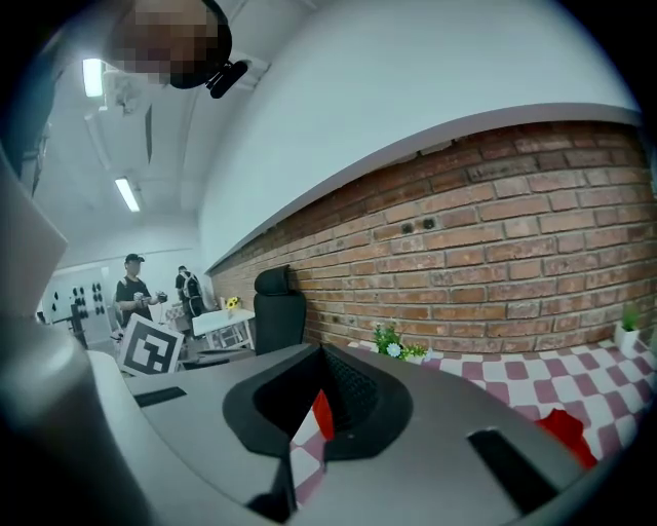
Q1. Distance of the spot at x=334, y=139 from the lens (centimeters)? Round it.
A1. 45 centimeters

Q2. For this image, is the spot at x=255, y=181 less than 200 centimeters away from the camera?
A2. Yes

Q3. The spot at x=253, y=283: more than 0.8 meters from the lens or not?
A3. Yes

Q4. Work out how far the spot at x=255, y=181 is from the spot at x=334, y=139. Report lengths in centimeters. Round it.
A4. 63 centimeters

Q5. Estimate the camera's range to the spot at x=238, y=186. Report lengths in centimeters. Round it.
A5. 106 centimeters

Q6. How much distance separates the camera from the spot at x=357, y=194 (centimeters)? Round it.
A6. 58 centimeters

